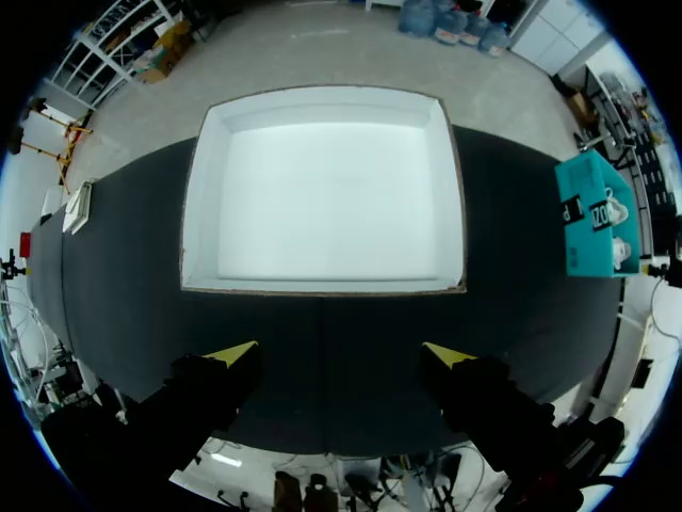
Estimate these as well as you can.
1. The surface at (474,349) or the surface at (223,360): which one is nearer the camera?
Going with the surface at (223,360).
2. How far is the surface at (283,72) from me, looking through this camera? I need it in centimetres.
Looks like 34.6 centimeters.
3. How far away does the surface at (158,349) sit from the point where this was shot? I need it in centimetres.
About 35.4 centimeters from the camera.
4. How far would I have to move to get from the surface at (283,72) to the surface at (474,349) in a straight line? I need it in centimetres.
About 68.7 centimeters, straight-line.
